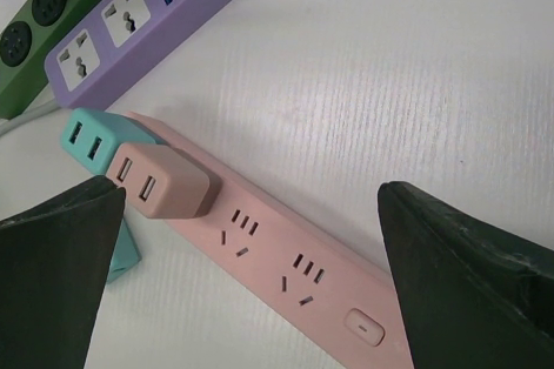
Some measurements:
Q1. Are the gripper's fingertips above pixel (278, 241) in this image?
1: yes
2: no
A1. 1

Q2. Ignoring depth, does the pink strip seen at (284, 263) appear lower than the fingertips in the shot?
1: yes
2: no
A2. 1

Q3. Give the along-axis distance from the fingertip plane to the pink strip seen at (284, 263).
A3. 0.6 inches

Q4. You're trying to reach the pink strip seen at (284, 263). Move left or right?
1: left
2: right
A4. 2

